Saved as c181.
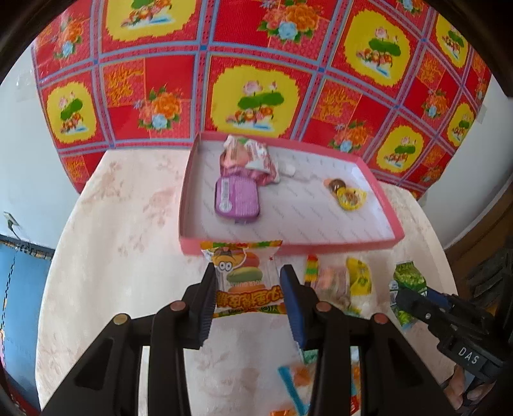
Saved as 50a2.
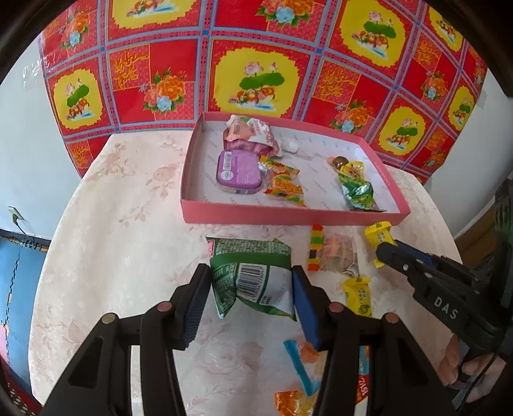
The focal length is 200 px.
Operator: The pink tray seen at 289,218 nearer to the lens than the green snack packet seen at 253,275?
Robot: No
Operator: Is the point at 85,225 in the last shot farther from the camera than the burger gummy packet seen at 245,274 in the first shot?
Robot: Yes
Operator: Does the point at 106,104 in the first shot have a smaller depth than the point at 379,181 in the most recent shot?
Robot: Yes
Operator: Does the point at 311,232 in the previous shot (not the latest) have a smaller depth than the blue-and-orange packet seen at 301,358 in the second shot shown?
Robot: No
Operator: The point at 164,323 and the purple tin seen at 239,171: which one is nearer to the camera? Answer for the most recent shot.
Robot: The point at 164,323
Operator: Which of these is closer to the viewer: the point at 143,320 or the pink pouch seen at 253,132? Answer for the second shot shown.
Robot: The point at 143,320
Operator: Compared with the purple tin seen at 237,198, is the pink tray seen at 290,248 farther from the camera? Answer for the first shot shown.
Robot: No
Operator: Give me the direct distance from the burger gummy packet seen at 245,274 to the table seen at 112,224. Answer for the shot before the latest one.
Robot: Approximately 162 millimetres
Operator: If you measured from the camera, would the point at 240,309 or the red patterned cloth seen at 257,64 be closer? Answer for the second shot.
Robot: The point at 240,309
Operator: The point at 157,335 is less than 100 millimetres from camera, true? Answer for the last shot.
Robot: Yes
